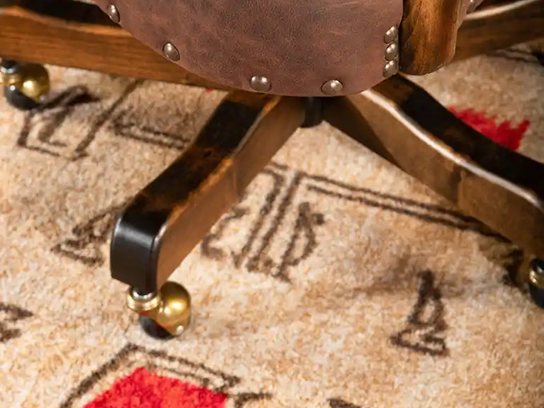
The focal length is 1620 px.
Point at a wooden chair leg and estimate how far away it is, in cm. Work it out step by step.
Position in the image: (196, 197)
Edge pixels: (130, 305), (271, 97)
Size in pixels = √((271 − 130)² + (305 − 97)²) = 251 px
True size ≈ 21.6 cm
Depth = focal length × true size / size in pixels = 1620 × 21.6 / 251 = 139.4 cm
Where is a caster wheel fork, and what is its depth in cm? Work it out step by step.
Position in the image: (162, 310)
Edge pixels: (127, 303), (190, 316)
Size in pixels = √((190 − 127)² + (316 − 303)²) = 64 px
True size ≈ 5.5 cm
Depth = focal length × true size / size in pixels = 1620 × 5.5 / 64 = 139.2 cm
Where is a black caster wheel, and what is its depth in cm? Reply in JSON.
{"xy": [23, 83], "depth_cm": 159.8}
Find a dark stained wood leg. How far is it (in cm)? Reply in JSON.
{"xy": [71, 38], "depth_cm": 152.3}
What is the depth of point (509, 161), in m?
1.40
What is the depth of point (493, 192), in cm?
140.2
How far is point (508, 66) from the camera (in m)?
1.66
